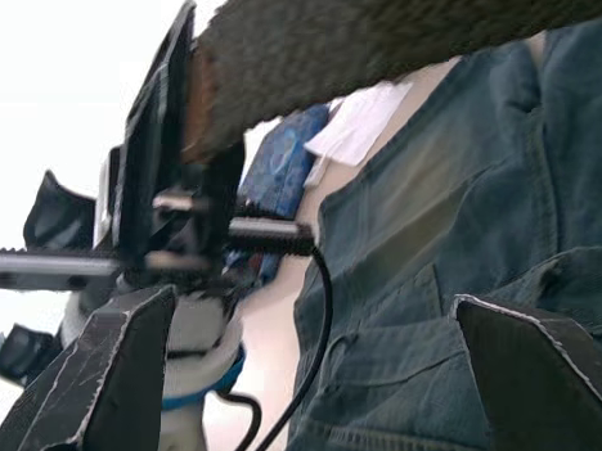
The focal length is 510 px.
Identify whichever of point (202,215) and point (270,19) lies farther from the camera.
point (202,215)
Which one is less deep in the scene, point (565,311) or point (116,369)?
point (116,369)
Report the depth value at point (45,379). [centimeters]
6.5
Is the separation between point (558,278) and the camera under 43 centimeters? Reply YES or NO.
YES
how about point (201,437), is it farther than 9 centimeters from the camera
Reply YES or NO.
YES
Between point (116,369) and point (202,215), what's the distance (centimeters)?
9.0
Determine the distance from point (201,437) to point (565,311). [centimeters]
16.0
